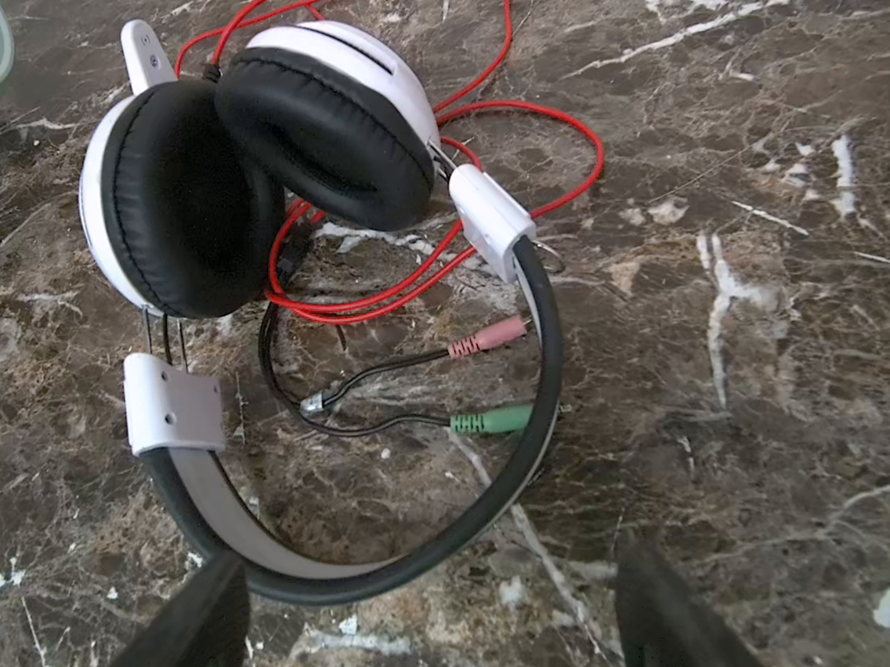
Operator: Claim one: the pink plug seen at (487, 335) sits left of the white-and-black headset seen at (186, 194). Claim two: the pink plug seen at (487, 335) sits right of the white-and-black headset seen at (186, 194). Which claim is false, the first claim or the second claim? Format: JSON
Robot: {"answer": "the first claim"}
Operator: Which way in the image would the pink plug seen at (487, 335) need to slide to cover the white-and-black headset seen at (186, 194), right or left? Format: JSON
Robot: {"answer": "left"}
Operator: If objects were handed over in order from the top of the image to the bottom, which of the white-and-black headset seen at (186, 194) or the pink plug seen at (487, 335) would be handed over last? Format: JSON
Robot: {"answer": "the pink plug"}
